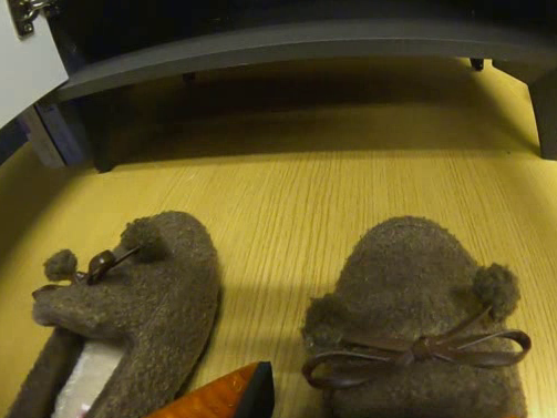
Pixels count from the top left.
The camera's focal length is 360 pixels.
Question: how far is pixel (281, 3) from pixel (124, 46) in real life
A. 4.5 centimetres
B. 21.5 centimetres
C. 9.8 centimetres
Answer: B

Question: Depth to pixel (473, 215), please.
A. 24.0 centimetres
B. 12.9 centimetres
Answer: A

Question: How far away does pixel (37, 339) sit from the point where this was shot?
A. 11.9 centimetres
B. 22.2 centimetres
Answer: B

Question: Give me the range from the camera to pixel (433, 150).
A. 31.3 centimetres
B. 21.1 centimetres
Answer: A

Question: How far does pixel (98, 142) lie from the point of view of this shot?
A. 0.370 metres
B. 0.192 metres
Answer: A

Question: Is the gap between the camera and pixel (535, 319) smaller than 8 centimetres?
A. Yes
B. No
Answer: B

